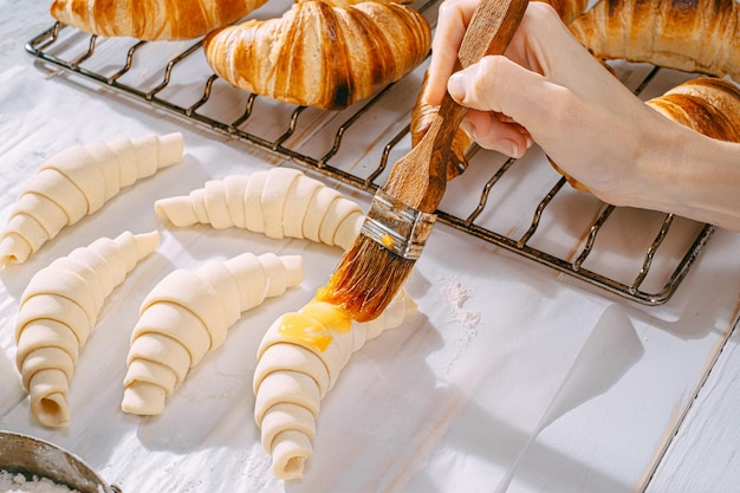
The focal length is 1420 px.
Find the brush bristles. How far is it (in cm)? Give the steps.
Location: (367, 279)
Edges: (338, 305), (396, 254)
Size in the image = sqrt((396 - 338)^2 + (305 - 254)^2) = 77 px
True size: about 4.1 cm
Depth = focal length * true size / size in the image = 1420 * 4.1 / 77 = 75.6 cm
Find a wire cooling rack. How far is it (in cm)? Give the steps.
Location: (381, 141)
Edges: (36, 37), (688, 264)
Size in the image = sqrt((688 - 36)^2 + (264 - 37)^2) = 690 px
True size: about 44.5 cm
Depth = focal length * true size / size in the image = 1420 * 44.5 / 690 = 91.6 cm
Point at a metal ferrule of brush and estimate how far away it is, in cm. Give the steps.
Location: (397, 226)
Edges: (370, 209), (424, 241)
Size in the image = sqrt((424 - 370)^2 + (241 - 209)^2) = 63 px
True size: about 3.2 cm
Depth = focal length * true size / size in the image = 1420 * 3.2 / 63 = 72.1 cm
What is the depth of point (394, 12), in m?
0.945
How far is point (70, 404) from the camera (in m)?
0.754
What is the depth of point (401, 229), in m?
0.728
